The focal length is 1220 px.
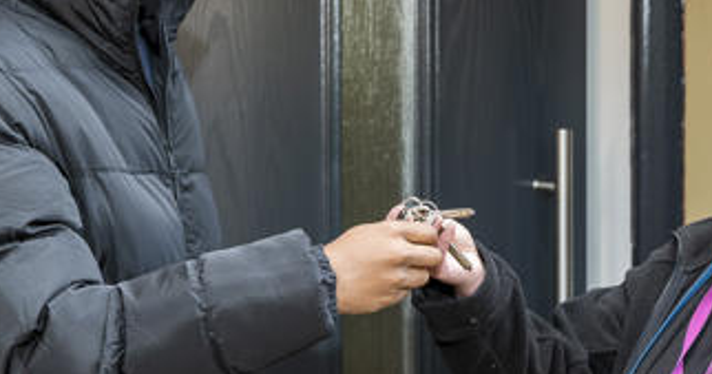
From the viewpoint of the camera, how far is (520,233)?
96.6 inches

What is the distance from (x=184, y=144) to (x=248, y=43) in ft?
2.15

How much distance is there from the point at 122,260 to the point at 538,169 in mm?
1238

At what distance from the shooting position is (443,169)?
238 centimetres

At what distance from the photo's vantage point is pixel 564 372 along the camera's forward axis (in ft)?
6.19

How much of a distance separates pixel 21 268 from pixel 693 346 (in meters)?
0.96

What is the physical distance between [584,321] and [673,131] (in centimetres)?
70

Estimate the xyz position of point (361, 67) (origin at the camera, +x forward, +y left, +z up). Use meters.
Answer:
(2.33, -0.01, 0.23)

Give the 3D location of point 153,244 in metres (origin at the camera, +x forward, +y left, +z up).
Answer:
(1.43, 0.23, -0.07)

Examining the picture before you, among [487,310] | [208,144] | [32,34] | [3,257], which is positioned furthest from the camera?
[208,144]

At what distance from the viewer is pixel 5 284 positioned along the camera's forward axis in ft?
3.93

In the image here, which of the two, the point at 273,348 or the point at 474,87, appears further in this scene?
the point at 474,87

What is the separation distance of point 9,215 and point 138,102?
33 cm

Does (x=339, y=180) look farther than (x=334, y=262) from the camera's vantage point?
Yes

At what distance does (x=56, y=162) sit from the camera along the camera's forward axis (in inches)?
53.1

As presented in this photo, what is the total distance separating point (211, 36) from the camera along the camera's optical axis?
2.21 metres

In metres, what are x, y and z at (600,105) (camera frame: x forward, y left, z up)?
(2.48, -0.50, 0.17)

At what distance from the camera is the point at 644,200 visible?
2.48m

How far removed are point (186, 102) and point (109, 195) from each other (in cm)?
30

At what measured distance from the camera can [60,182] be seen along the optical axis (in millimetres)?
1278

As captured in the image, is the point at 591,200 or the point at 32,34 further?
the point at 591,200

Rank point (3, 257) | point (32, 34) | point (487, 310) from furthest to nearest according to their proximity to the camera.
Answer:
point (487, 310), point (32, 34), point (3, 257)

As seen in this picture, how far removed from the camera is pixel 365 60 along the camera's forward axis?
2.34m
